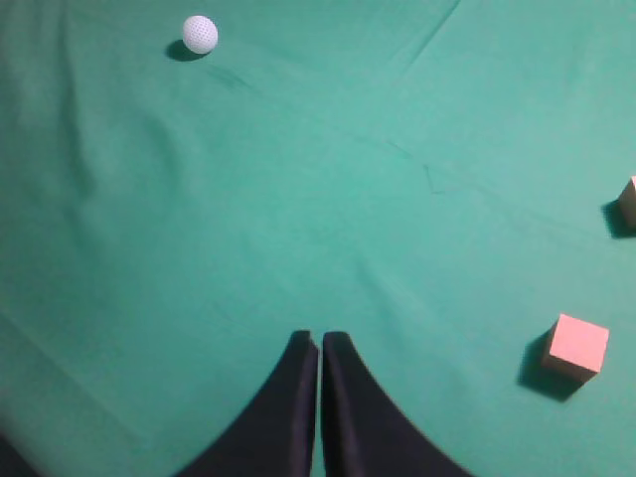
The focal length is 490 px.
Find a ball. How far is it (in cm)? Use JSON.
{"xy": [200, 29], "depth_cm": 56.3}
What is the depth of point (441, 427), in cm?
33.1
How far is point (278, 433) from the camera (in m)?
0.074
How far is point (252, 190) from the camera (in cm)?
47.6
